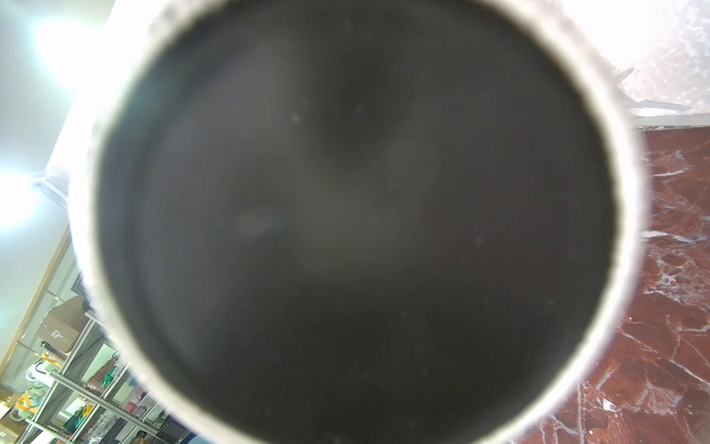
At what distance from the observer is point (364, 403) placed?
6.9 centimetres

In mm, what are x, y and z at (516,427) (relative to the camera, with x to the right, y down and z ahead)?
(42, 46, 61)

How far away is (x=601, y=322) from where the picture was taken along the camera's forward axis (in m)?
0.06

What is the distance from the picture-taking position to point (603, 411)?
0.27 m

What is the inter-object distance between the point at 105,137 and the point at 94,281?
27 millimetres

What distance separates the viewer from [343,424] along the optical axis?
6.3cm

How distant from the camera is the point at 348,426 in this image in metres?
0.08

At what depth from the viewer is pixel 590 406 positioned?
27.7 centimetres

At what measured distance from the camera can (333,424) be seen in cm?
6.2

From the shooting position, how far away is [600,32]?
432 mm

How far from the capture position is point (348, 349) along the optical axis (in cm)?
5.6

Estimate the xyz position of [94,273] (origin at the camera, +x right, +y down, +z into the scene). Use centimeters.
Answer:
(-5.2, 0.9, 5.1)

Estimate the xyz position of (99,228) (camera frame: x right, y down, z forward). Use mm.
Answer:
(-50, 1, 51)
